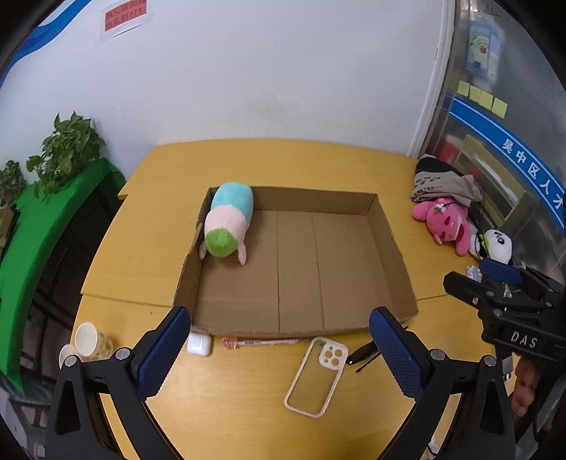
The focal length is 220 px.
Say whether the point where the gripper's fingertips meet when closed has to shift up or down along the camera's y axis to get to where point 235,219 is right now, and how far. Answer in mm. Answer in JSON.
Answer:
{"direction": "up", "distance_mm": 83}

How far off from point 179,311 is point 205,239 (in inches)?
12.85

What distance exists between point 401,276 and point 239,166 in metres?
0.636

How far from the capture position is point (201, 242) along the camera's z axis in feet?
1.456

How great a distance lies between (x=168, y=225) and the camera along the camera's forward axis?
539 millimetres

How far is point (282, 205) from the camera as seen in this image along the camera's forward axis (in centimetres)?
57.4

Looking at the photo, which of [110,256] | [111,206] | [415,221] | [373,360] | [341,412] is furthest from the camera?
[111,206]

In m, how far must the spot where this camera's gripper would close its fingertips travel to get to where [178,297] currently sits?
0.278

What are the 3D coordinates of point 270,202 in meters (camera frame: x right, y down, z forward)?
(-0.026, -0.110, 0.565)

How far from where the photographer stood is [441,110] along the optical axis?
70.8 centimetres

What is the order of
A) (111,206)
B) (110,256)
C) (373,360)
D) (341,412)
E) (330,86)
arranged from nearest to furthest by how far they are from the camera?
(341,412)
(373,360)
(110,256)
(330,86)
(111,206)

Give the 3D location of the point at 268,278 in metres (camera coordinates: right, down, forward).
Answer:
(-0.025, 0.073, 0.456)

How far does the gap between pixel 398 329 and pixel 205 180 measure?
0.714 m

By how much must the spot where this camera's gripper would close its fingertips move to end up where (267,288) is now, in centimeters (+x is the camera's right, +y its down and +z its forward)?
(-2.5, 5.8, 30.9)

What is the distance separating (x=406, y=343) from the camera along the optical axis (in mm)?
75

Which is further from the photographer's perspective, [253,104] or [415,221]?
[253,104]

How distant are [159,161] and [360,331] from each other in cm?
92.8

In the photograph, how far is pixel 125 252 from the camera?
472 mm

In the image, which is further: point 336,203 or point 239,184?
point 336,203

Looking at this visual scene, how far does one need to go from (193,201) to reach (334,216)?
412mm

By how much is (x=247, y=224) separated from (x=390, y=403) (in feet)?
1.597

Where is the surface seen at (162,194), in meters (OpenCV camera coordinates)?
(-0.386, -0.164, 0.627)

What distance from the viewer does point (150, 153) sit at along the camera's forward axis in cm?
81.8

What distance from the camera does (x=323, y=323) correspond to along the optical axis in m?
0.400

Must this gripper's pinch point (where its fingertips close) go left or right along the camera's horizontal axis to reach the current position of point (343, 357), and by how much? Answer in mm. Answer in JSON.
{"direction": "right", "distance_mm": 119}

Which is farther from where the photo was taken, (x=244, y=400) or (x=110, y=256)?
(x=110, y=256)

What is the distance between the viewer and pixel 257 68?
656 millimetres
